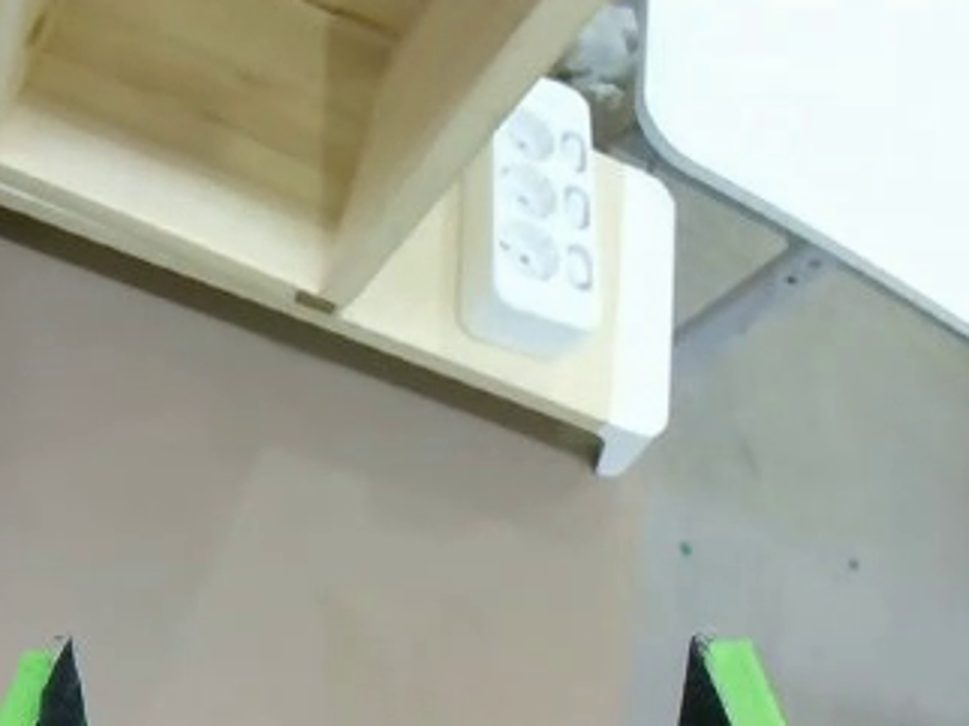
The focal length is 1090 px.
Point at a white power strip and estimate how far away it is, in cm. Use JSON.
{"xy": [531, 269], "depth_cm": 57.9}
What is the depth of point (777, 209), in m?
0.869
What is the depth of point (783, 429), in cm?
204.3
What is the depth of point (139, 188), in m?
0.531
